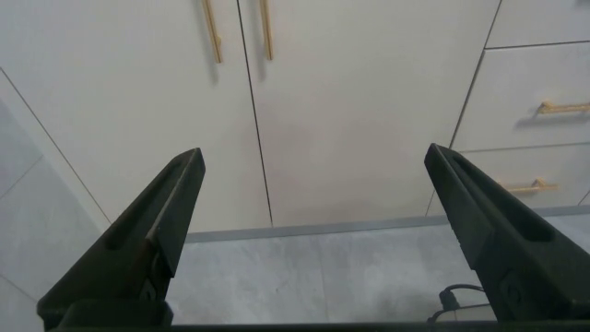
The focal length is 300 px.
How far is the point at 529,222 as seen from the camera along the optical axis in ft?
0.287

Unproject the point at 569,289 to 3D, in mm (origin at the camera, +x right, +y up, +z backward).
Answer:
(62, -27, -67)

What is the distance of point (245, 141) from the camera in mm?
587

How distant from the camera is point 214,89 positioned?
1.679ft

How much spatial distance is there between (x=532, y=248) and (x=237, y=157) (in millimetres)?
564

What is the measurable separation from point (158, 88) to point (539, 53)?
2.147ft

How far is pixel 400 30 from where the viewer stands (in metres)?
0.471

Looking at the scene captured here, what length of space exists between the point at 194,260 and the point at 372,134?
0.572 m

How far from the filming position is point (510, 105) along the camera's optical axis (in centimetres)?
57.6

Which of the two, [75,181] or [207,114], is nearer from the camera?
[207,114]

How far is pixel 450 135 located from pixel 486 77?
0.412 feet

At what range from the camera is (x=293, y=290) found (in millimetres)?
747

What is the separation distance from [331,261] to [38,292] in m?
0.625

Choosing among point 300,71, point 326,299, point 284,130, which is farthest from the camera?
point 326,299

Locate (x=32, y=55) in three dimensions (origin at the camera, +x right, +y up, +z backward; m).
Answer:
(-0.398, 0.172, -0.454)

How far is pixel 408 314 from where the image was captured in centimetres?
69.4

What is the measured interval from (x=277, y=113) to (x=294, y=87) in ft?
0.196

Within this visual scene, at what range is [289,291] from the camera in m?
0.746

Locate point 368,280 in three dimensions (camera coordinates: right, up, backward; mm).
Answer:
(190, -284, -761)

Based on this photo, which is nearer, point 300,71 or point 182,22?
point 182,22

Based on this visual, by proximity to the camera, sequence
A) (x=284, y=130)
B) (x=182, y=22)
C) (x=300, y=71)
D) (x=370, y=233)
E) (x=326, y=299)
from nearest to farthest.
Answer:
(x=182, y=22), (x=300, y=71), (x=284, y=130), (x=326, y=299), (x=370, y=233)

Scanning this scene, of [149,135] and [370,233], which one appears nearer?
[149,135]

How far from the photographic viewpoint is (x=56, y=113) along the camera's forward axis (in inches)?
20.45
